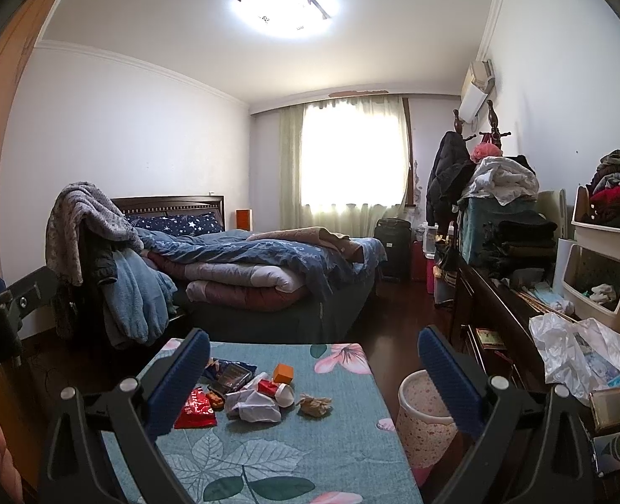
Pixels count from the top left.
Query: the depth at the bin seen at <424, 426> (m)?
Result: 0.47 metres
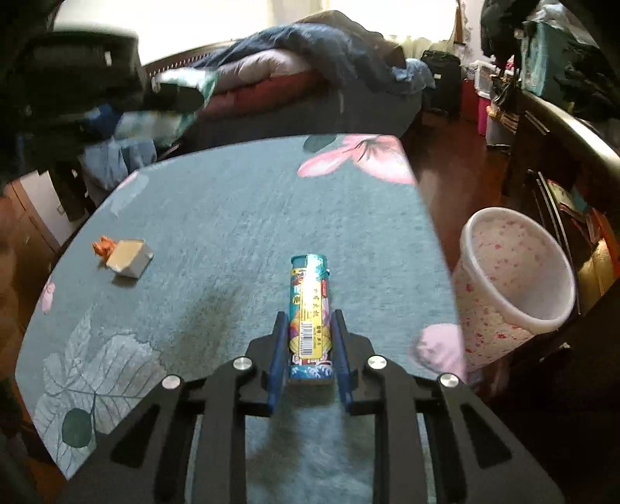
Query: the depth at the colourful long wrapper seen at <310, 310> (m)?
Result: 0.12 metres
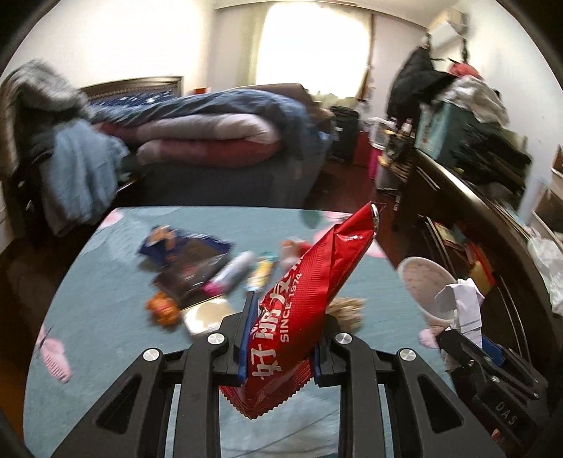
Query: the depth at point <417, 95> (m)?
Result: 0.80 metres
